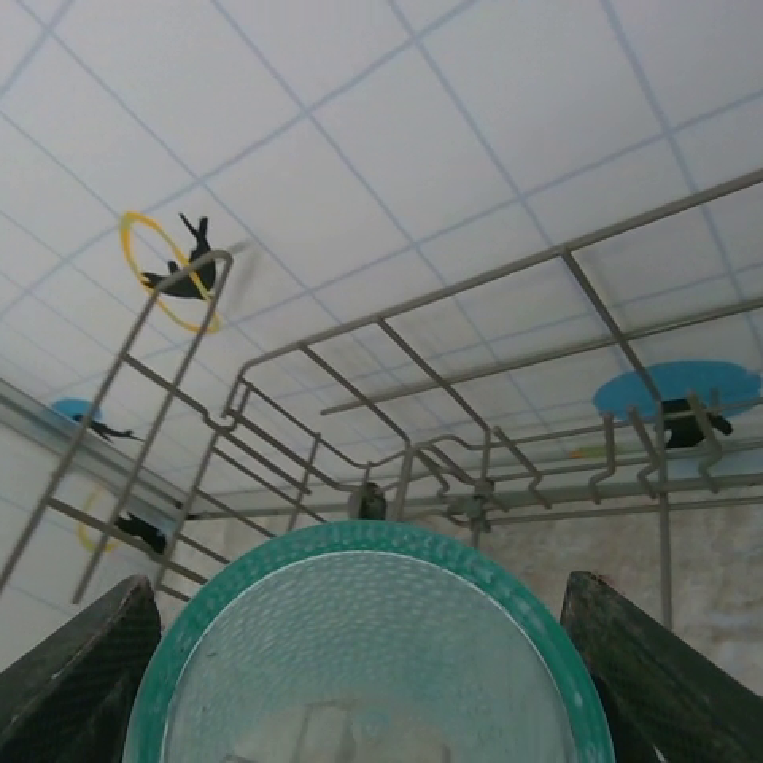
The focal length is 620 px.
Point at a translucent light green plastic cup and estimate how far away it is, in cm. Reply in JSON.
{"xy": [356, 642], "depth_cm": 8.6}
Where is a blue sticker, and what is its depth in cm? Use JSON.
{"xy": [738, 385], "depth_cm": 33.2}
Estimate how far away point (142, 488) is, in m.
0.708
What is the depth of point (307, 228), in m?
0.335
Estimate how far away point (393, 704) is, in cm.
8.4
